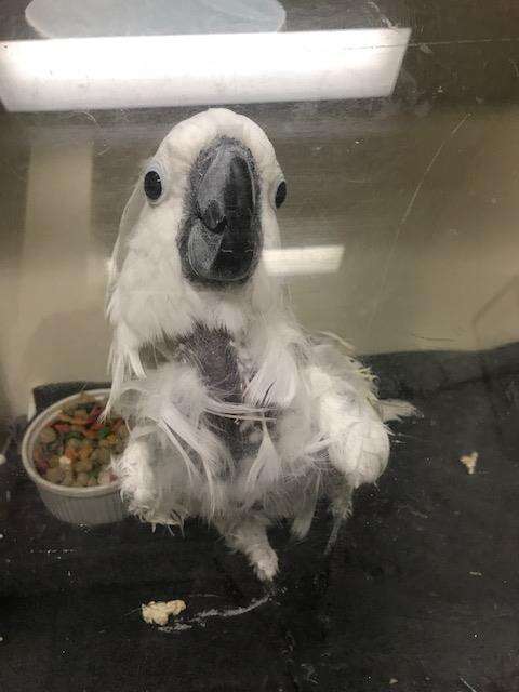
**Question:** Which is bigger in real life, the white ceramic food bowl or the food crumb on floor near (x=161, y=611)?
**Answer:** For the white ceramic food bowl versus the food crumb on floor near (x=161, y=611), the larger object is the white ceramic food bowl.

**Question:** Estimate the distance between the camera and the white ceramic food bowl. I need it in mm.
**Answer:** Relative to the camera, the white ceramic food bowl sits at a depth of 627 mm.

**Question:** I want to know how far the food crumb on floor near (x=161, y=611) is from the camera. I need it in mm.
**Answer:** The distance from the camera to the food crumb on floor near (x=161, y=611) is 595 mm.

